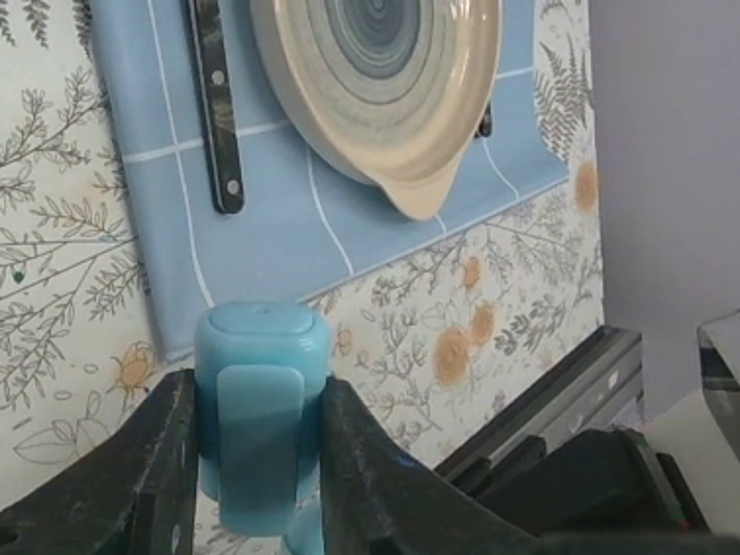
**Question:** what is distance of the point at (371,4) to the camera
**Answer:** roughly 15.3 in

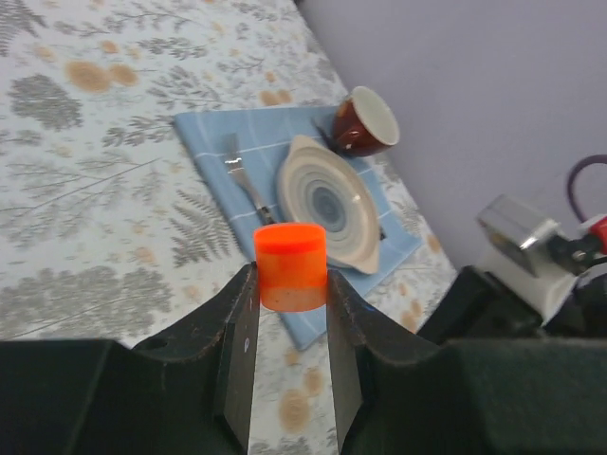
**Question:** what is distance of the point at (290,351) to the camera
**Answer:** roughly 16.2 in

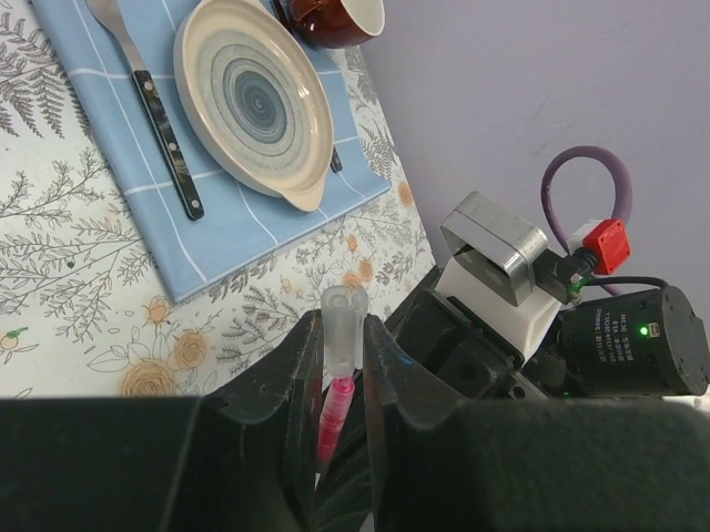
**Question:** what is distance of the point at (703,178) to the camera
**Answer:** roughly 20.6 in

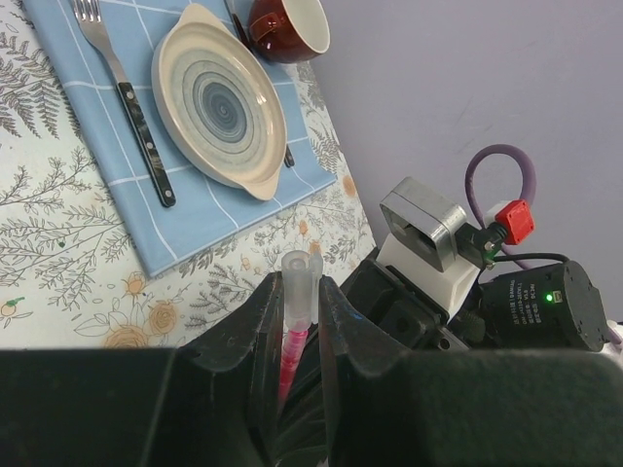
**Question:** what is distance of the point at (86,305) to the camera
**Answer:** roughly 11.2 in

